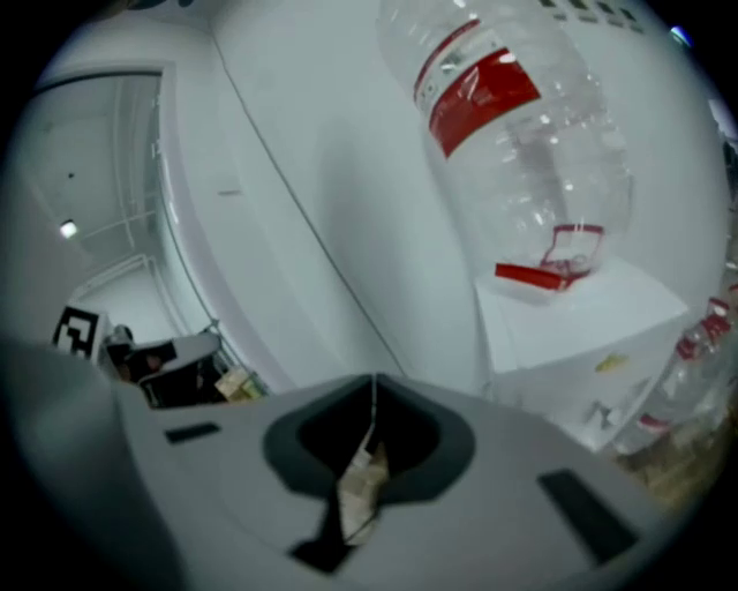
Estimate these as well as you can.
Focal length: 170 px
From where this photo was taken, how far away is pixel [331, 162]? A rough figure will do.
385 mm.

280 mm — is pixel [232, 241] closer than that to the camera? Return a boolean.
False

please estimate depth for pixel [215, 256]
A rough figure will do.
444 mm.

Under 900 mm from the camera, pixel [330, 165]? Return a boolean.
True

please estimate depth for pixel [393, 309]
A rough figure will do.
521 mm.

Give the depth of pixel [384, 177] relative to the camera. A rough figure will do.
363 mm.

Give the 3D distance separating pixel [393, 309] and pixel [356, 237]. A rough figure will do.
239 mm.

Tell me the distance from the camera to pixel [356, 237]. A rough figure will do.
459 mm.

